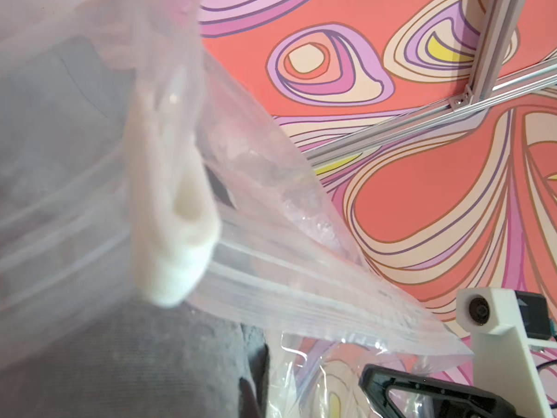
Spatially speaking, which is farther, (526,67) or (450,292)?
(526,67)

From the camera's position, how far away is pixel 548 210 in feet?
2.056

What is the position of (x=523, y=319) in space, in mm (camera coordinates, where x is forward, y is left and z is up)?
(263, -175, -77)

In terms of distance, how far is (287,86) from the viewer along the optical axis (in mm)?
587

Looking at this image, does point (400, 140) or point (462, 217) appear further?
point (400, 140)

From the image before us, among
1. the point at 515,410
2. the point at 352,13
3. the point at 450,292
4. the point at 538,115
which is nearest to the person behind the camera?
the point at 515,410

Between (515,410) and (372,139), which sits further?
(372,139)

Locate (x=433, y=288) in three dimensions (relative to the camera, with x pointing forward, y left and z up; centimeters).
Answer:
(63.6, -27.8, -13.9)

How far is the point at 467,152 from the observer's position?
0.696 metres

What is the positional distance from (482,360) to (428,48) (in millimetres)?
497

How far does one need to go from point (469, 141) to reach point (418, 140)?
8.5cm

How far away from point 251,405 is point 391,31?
58.8 centimetres

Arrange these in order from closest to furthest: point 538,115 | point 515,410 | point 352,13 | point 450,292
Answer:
point 515,410, point 352,13, point 450,292, point 538,115

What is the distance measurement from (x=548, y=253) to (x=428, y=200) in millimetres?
189

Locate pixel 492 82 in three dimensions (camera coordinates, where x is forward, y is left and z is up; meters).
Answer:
(0.647, -0.372, 0.209)

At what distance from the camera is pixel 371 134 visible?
2.465 ft

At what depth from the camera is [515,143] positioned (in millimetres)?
677

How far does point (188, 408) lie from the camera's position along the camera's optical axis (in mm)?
76

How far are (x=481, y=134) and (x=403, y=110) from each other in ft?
0.478

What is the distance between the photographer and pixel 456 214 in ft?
2.182

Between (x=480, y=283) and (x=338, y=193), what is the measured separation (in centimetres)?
29.7

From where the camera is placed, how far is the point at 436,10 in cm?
53.4

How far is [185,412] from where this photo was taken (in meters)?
0.077
